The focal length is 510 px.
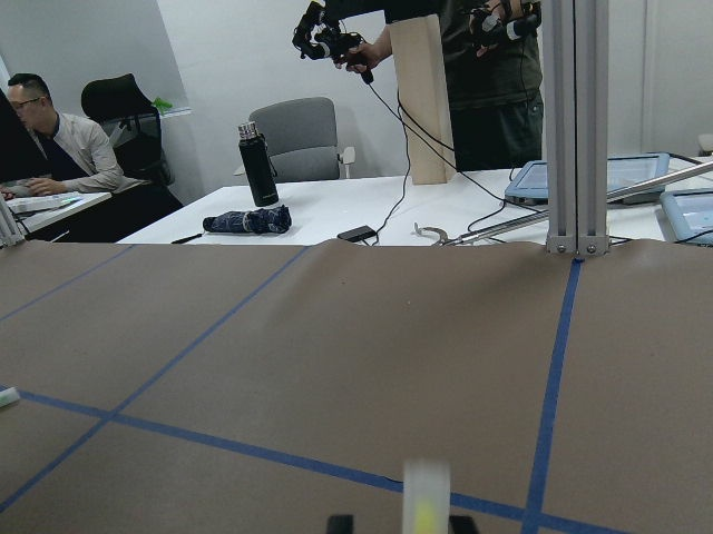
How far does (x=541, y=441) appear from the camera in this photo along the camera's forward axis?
37.8 centimetres

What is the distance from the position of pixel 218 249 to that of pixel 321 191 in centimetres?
62.8

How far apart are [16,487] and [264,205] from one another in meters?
1.082

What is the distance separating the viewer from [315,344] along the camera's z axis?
55.7 centimetres

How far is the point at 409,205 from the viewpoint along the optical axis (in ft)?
4.004

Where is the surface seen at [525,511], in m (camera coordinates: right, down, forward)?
(0.108, 0.159, 0.330)

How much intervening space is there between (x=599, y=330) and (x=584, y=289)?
3.03 inches

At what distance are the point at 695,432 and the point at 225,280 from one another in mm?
597

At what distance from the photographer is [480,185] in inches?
49.31

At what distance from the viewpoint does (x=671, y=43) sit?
209.1cm

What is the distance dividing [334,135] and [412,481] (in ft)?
8.089

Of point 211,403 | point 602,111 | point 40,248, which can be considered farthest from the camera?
point 40,248

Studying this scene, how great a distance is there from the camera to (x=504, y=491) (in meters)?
0.347

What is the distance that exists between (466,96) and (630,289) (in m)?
1.095

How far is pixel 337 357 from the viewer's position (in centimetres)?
52.7

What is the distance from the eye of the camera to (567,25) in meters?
0.511

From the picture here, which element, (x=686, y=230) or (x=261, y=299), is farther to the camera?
(x=686, y=230)

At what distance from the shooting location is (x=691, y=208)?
0.851 m

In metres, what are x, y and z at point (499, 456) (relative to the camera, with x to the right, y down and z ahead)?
(0.104, 0.140, 0.374)

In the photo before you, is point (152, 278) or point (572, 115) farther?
point (152, 278)

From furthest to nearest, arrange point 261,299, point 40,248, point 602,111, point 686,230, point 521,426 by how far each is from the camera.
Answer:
point 40,248, point 686,230, point 261,299, point 602,111, point 521,426

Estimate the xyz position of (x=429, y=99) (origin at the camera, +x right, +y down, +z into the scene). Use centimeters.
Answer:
(17.6, -40.1, 124.2)

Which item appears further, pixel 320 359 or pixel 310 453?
pixel 320 359
